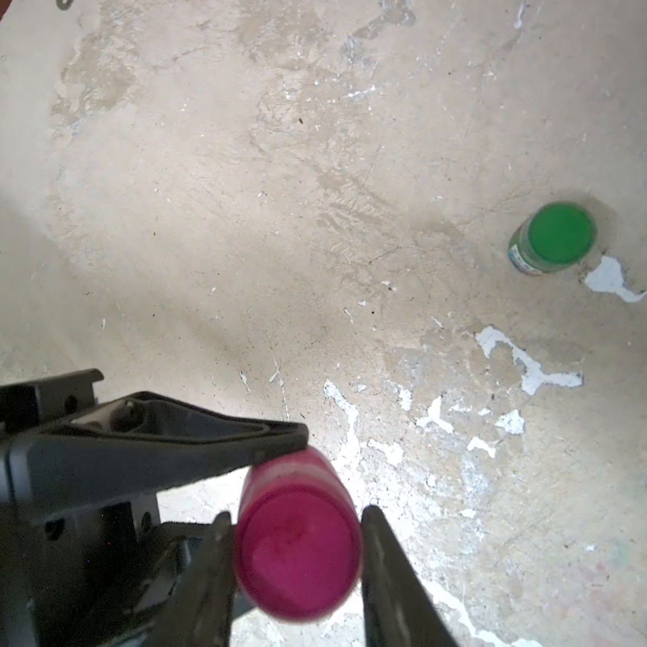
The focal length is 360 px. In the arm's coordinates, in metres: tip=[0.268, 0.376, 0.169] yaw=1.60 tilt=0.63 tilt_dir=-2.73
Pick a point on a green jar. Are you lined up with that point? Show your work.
Green jar: pixel (555, 238)
Going straight down, the gripper lands at: (294, 530)
Offset right in the image ≈ 0.111 m
Offset up in the image ≈ 0.105 m
Image right, in the arm's axes = (cos(yaw), sin(yaw)) = (cos(1.60), sin(1.60)) = (-0.029, 1.000)
Image up, in the arm's axes = (-sin(yaw), cos(yaw)) = (-1.000, -0.029)
Move = offset right * image right + offset up * image up = 0.111 * (-0.029, 1.000) + 0.105 * (-1.000, -0.029) = (-0.108, 0.108) m
Goal = tip + move = (0.268, 0.376) + (-0.108, 0.108) = (0.160, 0.484) m
Distance to move = sqrt((-0.108)^2 + 0.108^2) = 0.153 m
Lined up (within 0.02 m)? 0.153 >= 0.02, so no
